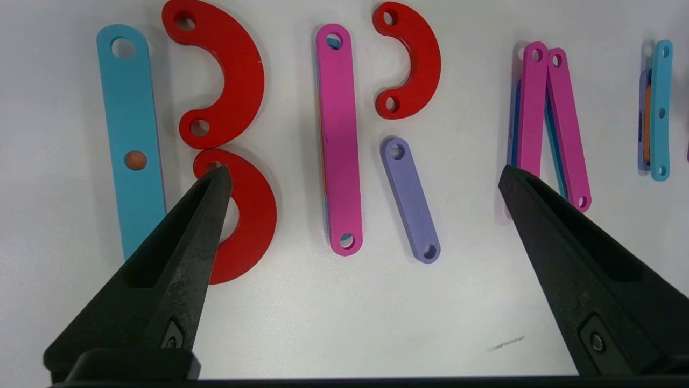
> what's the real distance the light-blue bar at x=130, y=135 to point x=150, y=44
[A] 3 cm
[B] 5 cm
[B] 5 cm
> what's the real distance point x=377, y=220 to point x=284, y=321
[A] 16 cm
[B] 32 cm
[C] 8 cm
[C] 8 cm
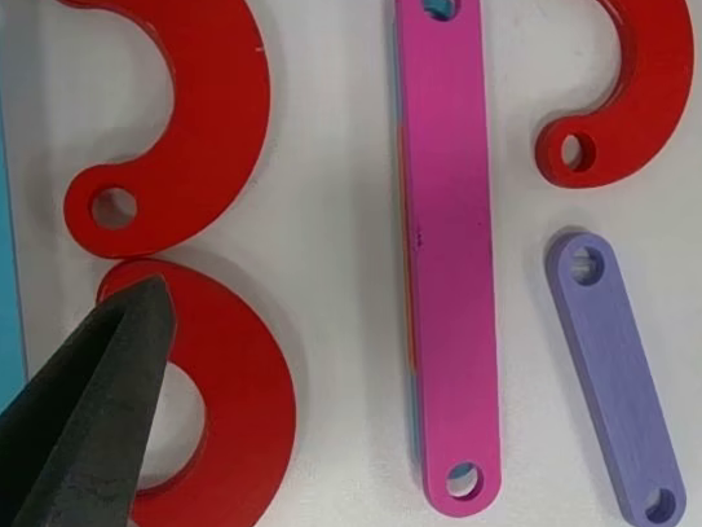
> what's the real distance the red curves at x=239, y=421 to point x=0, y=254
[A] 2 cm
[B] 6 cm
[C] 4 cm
[B] 6 cm
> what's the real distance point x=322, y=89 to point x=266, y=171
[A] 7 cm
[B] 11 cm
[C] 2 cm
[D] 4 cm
[C] 2 cm
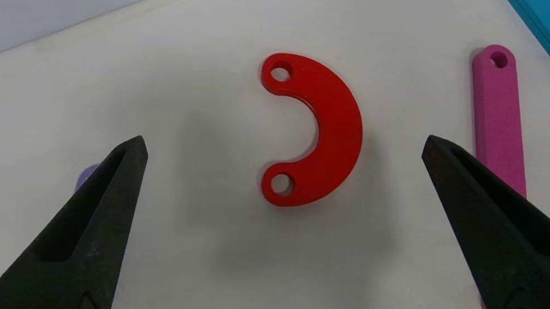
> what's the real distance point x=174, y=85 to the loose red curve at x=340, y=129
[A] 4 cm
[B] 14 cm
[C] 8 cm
[C] 8 cm
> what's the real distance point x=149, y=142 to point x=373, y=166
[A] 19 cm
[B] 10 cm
[B] 10 cm
